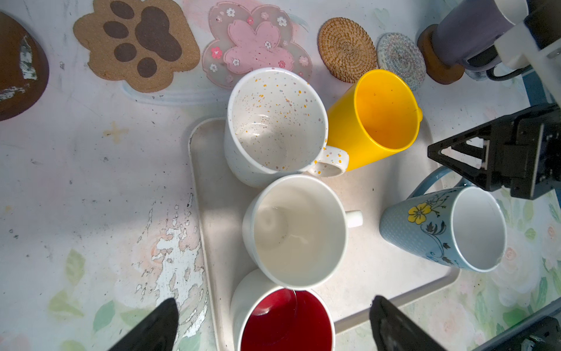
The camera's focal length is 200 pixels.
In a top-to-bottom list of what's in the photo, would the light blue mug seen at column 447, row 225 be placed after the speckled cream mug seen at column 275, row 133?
Yes.
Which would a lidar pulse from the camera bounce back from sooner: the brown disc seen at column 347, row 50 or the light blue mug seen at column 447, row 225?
The light blue mug.
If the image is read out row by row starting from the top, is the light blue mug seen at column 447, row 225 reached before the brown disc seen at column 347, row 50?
No.
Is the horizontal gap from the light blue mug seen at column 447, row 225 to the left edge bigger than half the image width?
Yes.
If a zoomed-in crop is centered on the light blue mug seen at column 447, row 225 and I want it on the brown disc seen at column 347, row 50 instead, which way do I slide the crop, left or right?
Left.
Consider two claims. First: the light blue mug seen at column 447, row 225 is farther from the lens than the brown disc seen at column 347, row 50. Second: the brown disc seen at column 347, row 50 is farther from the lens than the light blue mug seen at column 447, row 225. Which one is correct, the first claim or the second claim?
The second claim.
